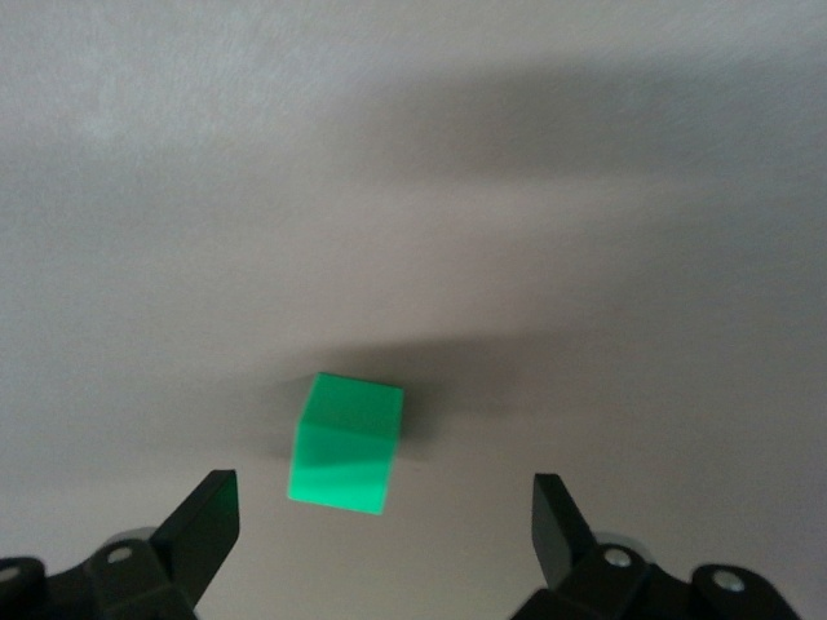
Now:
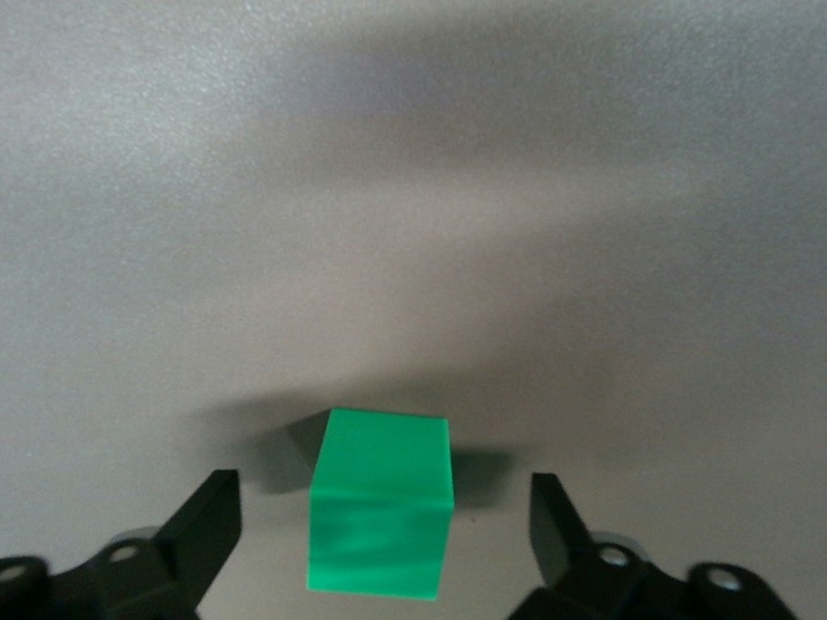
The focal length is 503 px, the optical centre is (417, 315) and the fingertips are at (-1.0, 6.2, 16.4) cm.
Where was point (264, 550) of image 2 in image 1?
[254, 472]
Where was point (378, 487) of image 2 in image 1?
[344, 426]
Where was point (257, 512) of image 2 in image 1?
[251, 445]
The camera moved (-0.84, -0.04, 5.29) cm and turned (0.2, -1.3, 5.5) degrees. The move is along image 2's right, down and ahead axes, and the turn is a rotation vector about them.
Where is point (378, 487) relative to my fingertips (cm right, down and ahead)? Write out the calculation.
In image 1: (344, 426)
Lens distortion: small
Corrected for the turn = (344, 426) rotated by (-0.2, 1.3, -5.5) degrees = (367, 433)
Parallax in y = 433 − 487 = -54 px
Pixels from centre = 433 − 315 = 118 px
Depth = (focal length × move down − pixels from centre × move ahead) / parallax = (503 × (-0.04) − 118 × 5.29) / (-54) = (-20.12 − 624.22) / (-54) = -644.34 / (-54) = 11.9 cm
Right of the camera = (x − centre x) × depth / focal length = (378 − 417) × 11.9 / 503 = -0.9 cm
Down from the camera = (y − centre y) × depth / focal length = (487 − 315) × 11.9 / 503 = 4.1 cm
Offset = (right, down, depth) − fingertips = (-0.9, 4.1, 11.9) − (-1.0, 6.2, 16.4) = (0.1, -2.1, -4.5) cm
If I closed now, would that point be between the fingertips? no
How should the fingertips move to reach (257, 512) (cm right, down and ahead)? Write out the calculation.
In image 1: (251, 445)
Lens distortion: small
Corrected for the turn = (251, 445) rotated by (-0.2, 1.3, -5.5) degrees = (277, 461)
Parallax in y = 461 − 512 = -51 px
Pixels from centre = 461 − 315 = 146 px
Depth = (focal length × move down − pixels from centre × move ahead) / parallax = (503 × (-0.04) − 146 × 5.29) / (-51) = (-20.12 − 772.34) / (-51) = -792.46 / (-51) = 15.5 cm
Right of the camera = (x − centre x) × depth / focal length = (257 − 417) × 15.5 / 503 = -4.9 cm
Down from the camera = (y − centre y) × depth / focal length = (512 − 315) × 15.5 / 503 = 6.1 cm
Offset = (right, down, depth) − fingertips = (-4.9, 6.1, 15.5) − (-1.0, 6.2, 16.4) = (-3.9, -0.1, -0.9) cm
If I closed now, would that point be between the fingertips? maybe
